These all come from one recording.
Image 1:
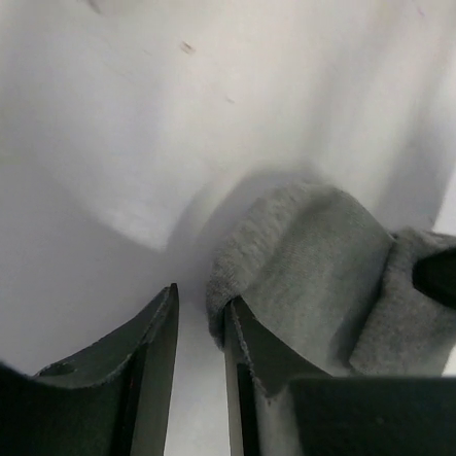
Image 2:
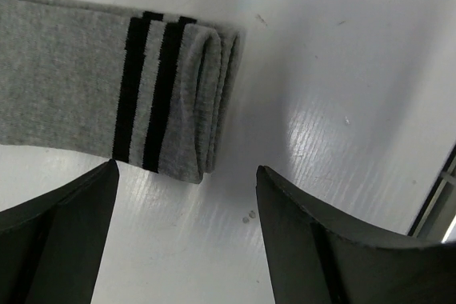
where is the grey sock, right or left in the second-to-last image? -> Right.
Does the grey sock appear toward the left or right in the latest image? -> Left.
